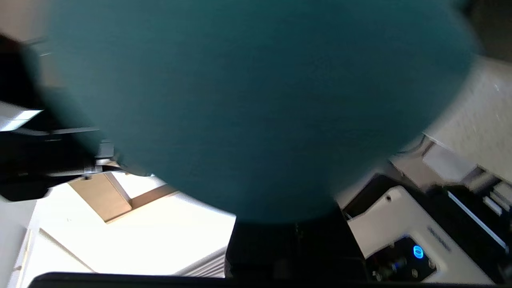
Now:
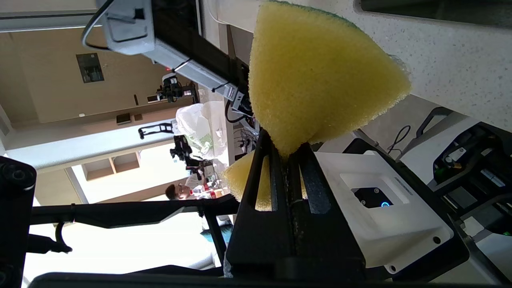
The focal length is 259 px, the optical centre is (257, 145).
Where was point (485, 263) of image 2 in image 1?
out of view
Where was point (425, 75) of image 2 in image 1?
[461, 129]
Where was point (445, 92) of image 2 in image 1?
[492, 157]
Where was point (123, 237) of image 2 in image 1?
[166, 226]
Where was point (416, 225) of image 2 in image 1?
out of view
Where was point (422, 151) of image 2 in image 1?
hidden
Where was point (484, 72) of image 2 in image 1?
out of view
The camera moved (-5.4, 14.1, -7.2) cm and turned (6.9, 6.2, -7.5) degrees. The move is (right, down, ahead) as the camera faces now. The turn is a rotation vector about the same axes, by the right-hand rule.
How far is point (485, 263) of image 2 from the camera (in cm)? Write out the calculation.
In image 1: out of view, so can't triangulate
Depth by eye ≈ 36.8 cm
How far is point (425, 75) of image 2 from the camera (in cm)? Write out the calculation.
In image 1: (461, 129)
Lens distortion: small
Corrected for the turn = (461, 129) rotated by (-6.9, -6.2, 7.5) degrees = (418, 183)
Disparity in y = 183 - 75 = 108 px
Pixels from centre = 183 - 145 = 38 px
Depth = (focal length × move down - pixels from centre × move ahead) / disparity = (259 × 14.1 - 38 × (-7.2)) / 108 = (3651.9 - (-273.6)) / 108 = 3925.5 / 108 = 36.3 cm
